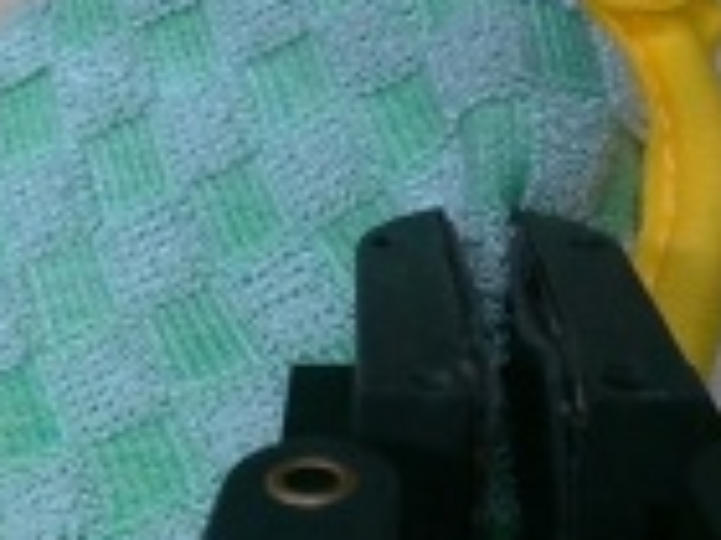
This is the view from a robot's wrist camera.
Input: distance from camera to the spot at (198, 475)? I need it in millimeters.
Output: About 96 millimeters.
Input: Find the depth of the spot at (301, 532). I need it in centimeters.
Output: Its depth is about 6.5 centimeters.
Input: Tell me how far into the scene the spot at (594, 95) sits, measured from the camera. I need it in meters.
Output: 0.103 meters.
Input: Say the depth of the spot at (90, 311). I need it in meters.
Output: Close to 0.109 meters.
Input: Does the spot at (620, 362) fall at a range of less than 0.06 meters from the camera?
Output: No.
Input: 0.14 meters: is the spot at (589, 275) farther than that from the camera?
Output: No.
